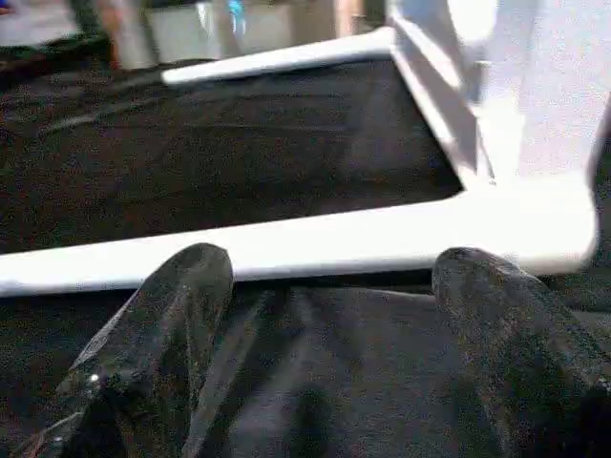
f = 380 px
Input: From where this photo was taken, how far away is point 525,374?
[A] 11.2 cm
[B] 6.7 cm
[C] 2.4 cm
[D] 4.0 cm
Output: [B]
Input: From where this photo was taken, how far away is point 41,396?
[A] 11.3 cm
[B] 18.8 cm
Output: [B]
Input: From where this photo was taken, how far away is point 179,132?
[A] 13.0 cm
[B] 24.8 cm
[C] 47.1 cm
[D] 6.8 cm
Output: [C]
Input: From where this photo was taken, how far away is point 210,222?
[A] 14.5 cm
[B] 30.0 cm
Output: [B]
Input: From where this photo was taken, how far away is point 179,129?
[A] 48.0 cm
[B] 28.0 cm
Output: [A]
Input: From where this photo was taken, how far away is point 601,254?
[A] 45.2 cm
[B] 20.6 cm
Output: [B]
